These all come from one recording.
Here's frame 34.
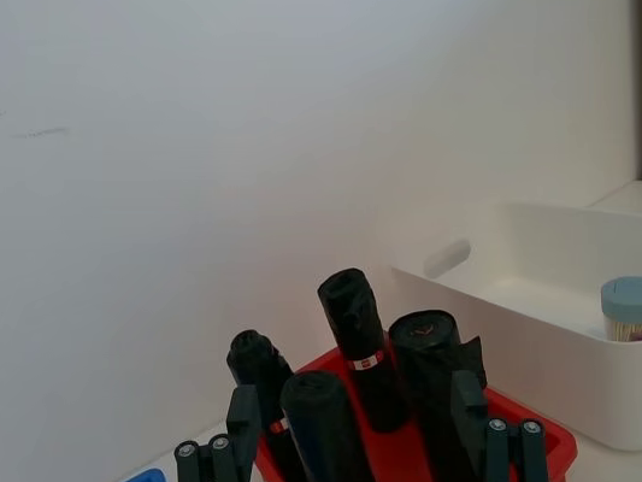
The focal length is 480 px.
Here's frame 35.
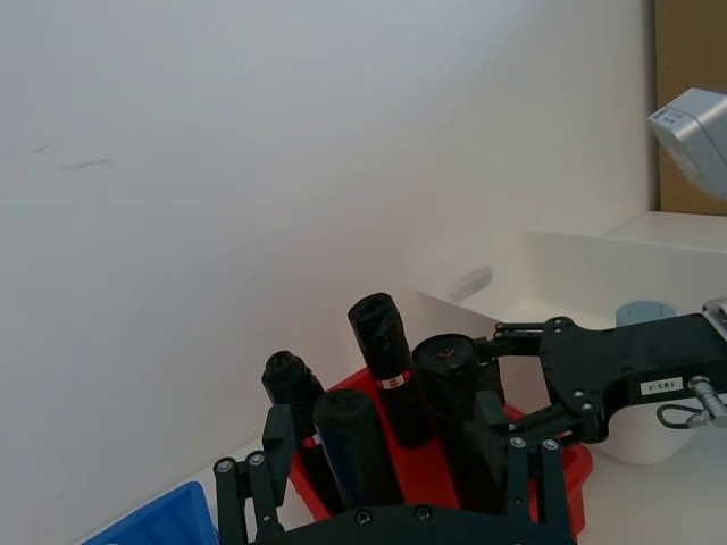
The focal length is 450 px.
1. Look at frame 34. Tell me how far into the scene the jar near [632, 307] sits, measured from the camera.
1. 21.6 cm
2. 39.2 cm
2.
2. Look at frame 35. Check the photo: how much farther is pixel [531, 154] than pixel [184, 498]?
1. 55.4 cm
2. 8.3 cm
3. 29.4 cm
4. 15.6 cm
3.
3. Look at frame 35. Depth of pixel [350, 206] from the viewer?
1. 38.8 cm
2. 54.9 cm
2.
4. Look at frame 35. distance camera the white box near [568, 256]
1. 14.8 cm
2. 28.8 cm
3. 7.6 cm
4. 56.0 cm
4.
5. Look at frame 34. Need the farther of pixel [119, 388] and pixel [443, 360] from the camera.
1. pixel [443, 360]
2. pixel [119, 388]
2.
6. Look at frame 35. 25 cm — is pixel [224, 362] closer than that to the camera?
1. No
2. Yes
1.
